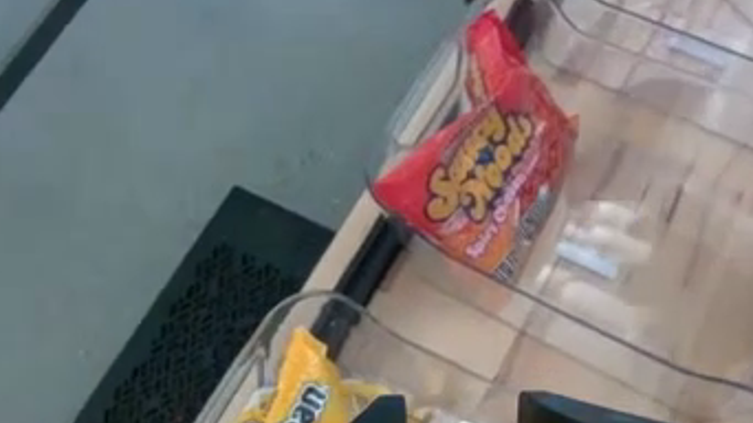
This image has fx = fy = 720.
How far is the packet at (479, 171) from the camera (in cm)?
45.2
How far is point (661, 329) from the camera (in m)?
0.446
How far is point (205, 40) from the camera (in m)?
1.671
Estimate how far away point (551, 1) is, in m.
0.541
